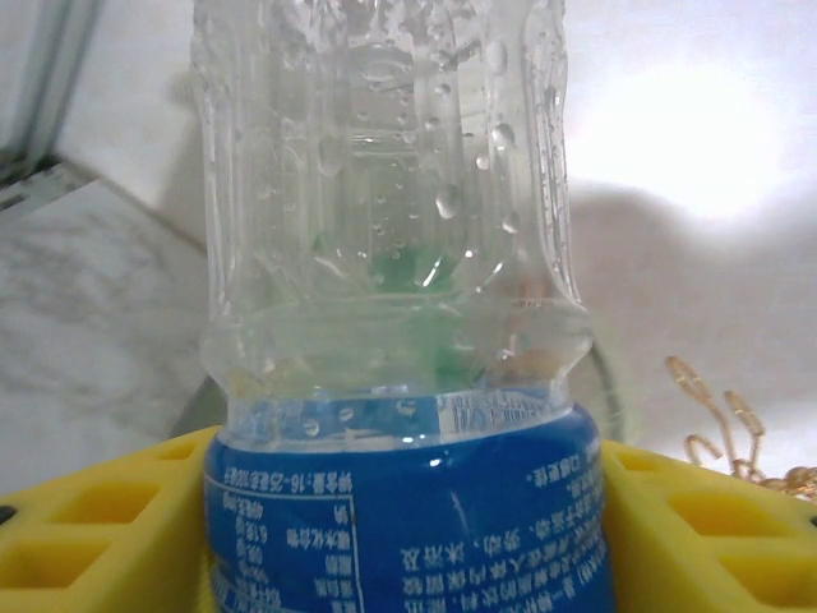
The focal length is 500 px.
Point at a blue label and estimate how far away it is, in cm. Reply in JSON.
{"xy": [483, 524], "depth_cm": 5.4}
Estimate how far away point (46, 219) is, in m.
0.482
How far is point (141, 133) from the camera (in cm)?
52.4
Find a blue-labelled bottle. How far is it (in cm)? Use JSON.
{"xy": [404, 460], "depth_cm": 5.6}
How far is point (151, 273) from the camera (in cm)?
52.1
